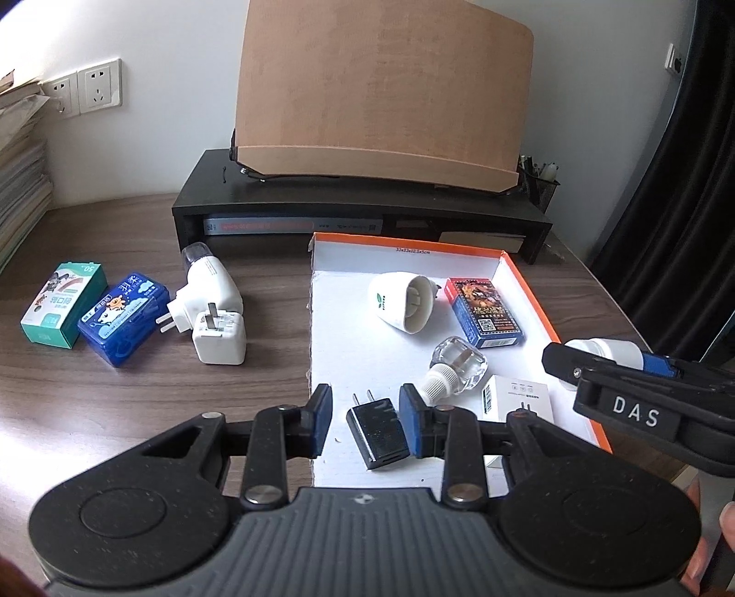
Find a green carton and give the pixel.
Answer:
(62,303)

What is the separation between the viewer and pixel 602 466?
0.059 metres

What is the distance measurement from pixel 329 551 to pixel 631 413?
108 mm

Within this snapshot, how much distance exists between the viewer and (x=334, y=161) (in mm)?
374

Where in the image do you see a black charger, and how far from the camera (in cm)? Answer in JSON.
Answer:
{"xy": [377, 431], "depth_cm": 23.1}

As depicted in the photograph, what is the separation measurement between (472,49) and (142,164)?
53.1cm

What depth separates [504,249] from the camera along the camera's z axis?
1.562ft

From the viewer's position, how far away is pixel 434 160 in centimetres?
39.9

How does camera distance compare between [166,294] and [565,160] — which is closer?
[166,294]

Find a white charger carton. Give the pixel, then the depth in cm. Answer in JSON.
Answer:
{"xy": [517, 397], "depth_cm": 26.0}

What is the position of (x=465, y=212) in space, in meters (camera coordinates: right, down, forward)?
(0.121, -0.123, 0.393)

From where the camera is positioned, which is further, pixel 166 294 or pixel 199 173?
pixel 199 173

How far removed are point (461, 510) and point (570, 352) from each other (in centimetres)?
13.5

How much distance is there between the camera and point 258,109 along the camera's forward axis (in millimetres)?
332

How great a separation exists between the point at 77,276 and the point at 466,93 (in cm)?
51.8

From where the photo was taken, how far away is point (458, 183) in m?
0.421

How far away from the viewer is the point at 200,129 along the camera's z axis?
0.433 meters

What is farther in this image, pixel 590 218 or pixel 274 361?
pixel 590 218

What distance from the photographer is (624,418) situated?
3.61 inches

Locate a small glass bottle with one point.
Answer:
(455,372)

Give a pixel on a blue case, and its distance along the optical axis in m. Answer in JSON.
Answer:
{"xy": [121, 319], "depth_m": 0.248}

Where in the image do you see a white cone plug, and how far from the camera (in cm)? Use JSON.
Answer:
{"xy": [402, 301], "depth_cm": 29.0}

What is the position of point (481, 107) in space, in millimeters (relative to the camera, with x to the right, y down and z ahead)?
(156, -278, 382)
